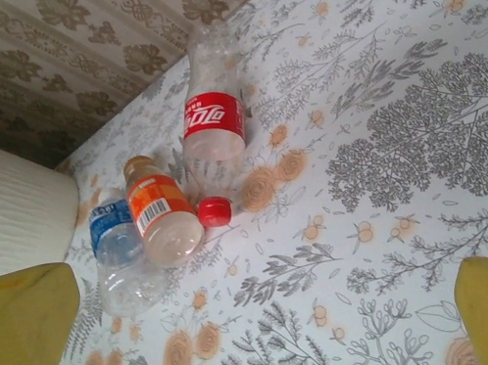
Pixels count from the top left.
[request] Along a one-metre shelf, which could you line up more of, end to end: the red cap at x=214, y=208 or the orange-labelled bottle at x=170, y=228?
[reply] the red cap
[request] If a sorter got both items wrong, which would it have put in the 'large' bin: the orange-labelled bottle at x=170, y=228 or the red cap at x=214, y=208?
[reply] the red cap
